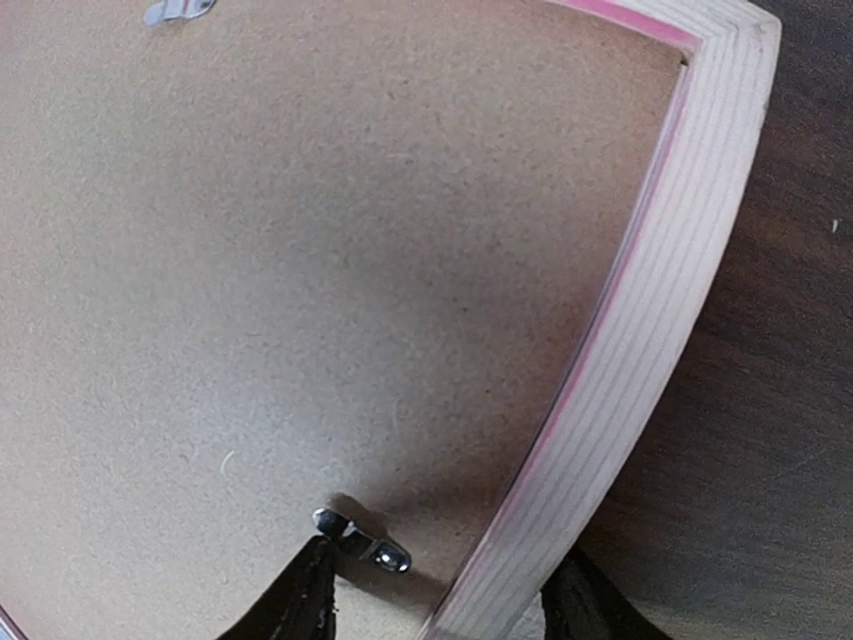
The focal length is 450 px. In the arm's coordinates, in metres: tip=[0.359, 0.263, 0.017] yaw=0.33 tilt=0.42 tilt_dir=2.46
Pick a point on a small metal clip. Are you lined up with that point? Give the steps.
Small metal clip: pixel (360, 546)
Spot straight below the gripper: (440, 559)
Gap right in the picture ≈ -0.018 m
Gap up in the picture ≈ 0.004 m
Picture right, in the arm's axes = (cos(yaw), sin(yaw)) = (cos(0.33), sin(0.33)) = (0.946, 0.324)
Picture up, in the arm's axes = (-sin(yaw), cos(yaw)) = (-0.324, 0.946)
Move = gap right · picture right + gap up · picture up = -0.018 · (0.946, 0.324) + 0.004 · (-0.324, 0.946) = (-0.018, -0.002) m
Target = tip + move = (0.359, 0.263) + (-0.018, -0.002) = (0.341, 0.261) m
Length of the move = √((-0.018)² + (-0.002)²) = 0.018 m
Lined up (within 0.02 m)? 0.018 < 0.02, so yes
